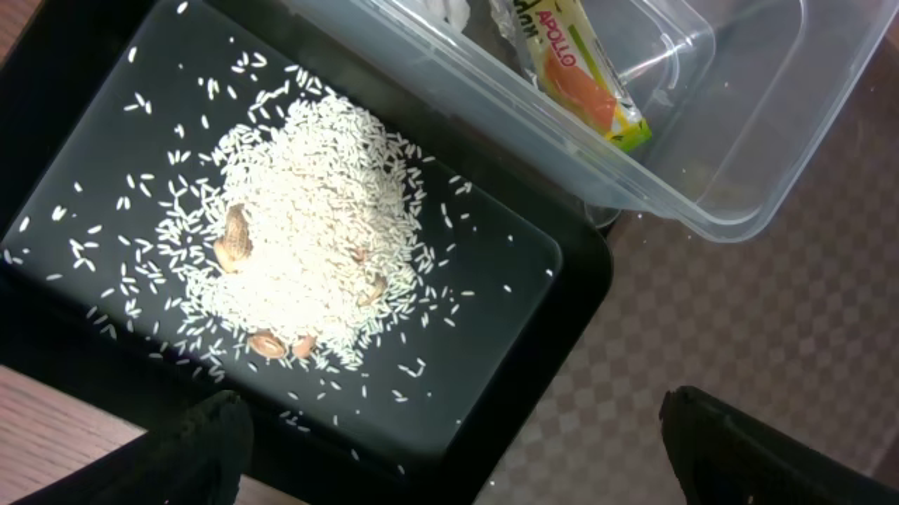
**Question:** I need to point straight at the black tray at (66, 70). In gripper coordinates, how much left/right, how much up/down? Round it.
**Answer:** 17 centimeters to the left; 6 centimeters up

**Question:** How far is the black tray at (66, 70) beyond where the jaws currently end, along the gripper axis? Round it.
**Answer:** approximately 15 centimeters

